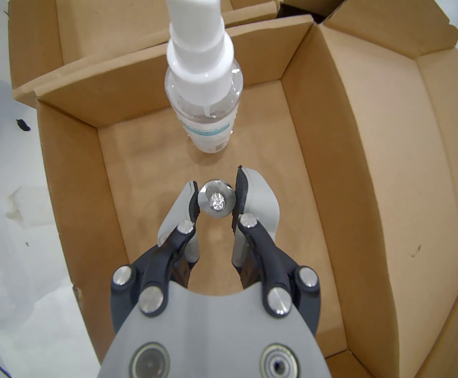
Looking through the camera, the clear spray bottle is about 6.6 cm away.
